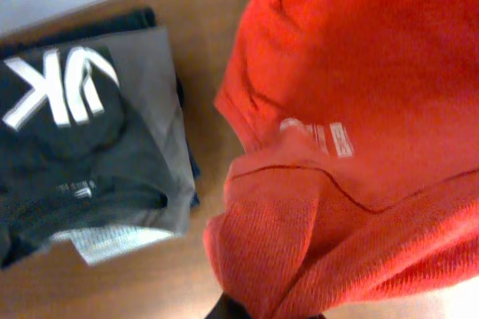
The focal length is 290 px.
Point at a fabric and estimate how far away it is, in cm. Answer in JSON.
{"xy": [77, 176], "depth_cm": 32.6}
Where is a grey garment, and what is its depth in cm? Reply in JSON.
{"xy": [138, 48], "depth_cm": 35.2}
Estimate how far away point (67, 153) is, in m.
0.33
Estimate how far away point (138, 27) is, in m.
0.41
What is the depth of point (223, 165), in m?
0.41
